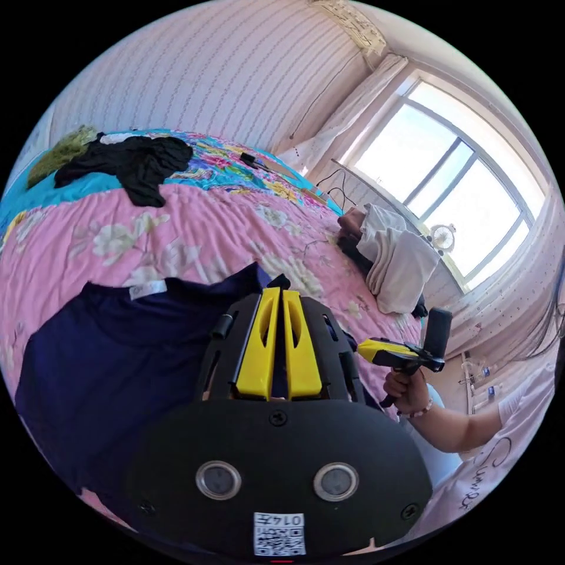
Estimate, in the real 3D scene, the distance from the surface at (225, 214) to the surface at (361, 182). Answer in inches.
Answer:
about 76.2 inches
For this image, determine the depth of the surface at (382, 153). Answer in inches.
Answer:
about 57.6 inches
how far is it the surface at (324, 414) to the surface at (249, 149)
Answer in inches.
Answer:
about 76.1 inches
What's the distance from my viewpoint to the surface at (225, 214) (inches)?
Answer:
about 16.4 inches
Is the surface at (249, 149) in excess of 20 inches from the lens?
Answer:
yep
